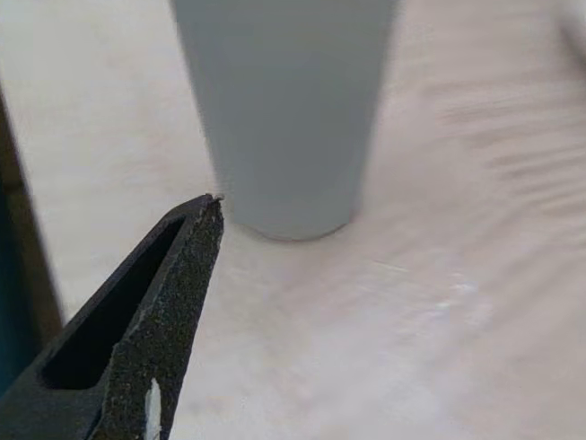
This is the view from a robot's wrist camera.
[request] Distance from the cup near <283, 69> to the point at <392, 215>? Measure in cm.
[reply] Estimated: 9.9cm.
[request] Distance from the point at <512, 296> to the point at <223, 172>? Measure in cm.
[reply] Estimated: 12.8cm.
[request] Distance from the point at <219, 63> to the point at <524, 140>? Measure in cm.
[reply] Estimated: 17.5cm.
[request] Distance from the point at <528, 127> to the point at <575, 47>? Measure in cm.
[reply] Estimated: 9.6cm.
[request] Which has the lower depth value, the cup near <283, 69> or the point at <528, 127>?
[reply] Looks like the cup near <283, 69>.
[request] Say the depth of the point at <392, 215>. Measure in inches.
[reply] 10.3in, roughly.
